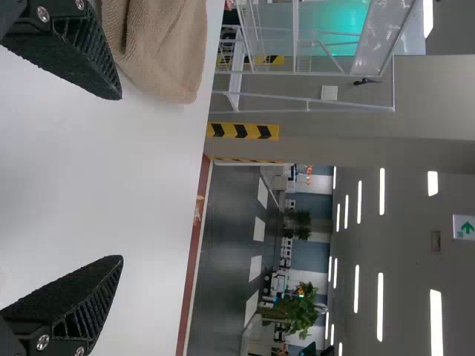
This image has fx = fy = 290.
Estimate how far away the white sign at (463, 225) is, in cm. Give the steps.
True span ≈ 21.9 cm
Endpoints: (463, 215), (463, 239)
Span in pixels = 239 - 215 = 24 px
Distance = focal length × true span / span in pixels = 290 × 21.9 / 24 = 264.6 cm
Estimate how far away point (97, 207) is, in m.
0.305
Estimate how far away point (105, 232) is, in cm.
32.0
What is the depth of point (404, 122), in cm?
208.4
